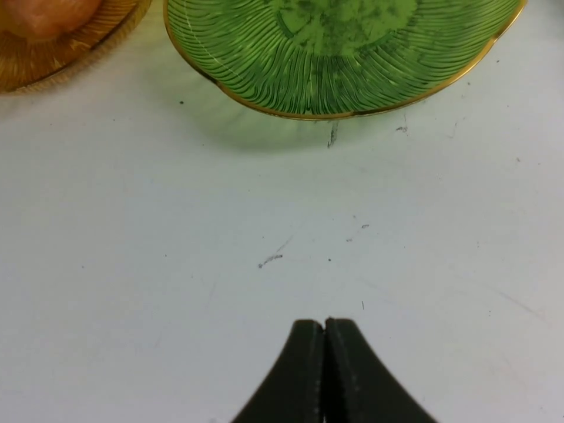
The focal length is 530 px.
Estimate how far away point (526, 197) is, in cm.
32.2
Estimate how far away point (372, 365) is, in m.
0.093
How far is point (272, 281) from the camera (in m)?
0.335
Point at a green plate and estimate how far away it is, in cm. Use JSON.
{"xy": [310, 59], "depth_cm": 37.9}
